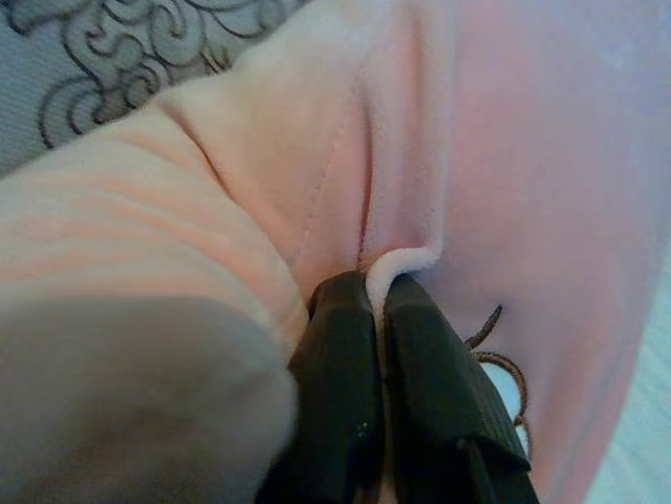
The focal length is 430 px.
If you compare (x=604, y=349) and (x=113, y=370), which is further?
(x=604, y=349)

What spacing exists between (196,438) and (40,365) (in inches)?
1.24

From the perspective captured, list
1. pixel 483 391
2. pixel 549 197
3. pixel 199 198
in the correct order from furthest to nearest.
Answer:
pixel 549 197 > pixel 199 198 > pixel 483 391

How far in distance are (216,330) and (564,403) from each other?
3.66 inches

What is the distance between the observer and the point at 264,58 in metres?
0.10

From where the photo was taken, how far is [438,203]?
9.8 cm

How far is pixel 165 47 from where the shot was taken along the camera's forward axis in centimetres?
12.1

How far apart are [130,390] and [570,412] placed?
0.11 metres

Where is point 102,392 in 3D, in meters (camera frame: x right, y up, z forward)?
(-0.043, -0.024, 0.075)

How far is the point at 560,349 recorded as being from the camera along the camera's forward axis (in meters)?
0.11

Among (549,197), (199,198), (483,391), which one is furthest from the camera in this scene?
(549,197)

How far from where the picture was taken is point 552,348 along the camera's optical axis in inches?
4.40

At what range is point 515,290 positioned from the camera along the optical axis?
4.20 inches

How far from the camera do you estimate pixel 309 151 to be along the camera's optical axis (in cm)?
9.5

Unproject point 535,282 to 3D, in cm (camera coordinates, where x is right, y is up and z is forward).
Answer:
(4.9, -0.7, 10.9)

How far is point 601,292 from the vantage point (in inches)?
4.65

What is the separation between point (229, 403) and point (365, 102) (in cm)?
6.8

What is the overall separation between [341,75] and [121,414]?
0.266 feet

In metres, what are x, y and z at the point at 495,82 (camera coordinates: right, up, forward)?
(0.039, 0.044, 0.108)

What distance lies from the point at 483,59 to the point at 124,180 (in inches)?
3.51

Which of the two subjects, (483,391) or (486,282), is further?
(486,282)

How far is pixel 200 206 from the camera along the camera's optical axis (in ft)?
0.28
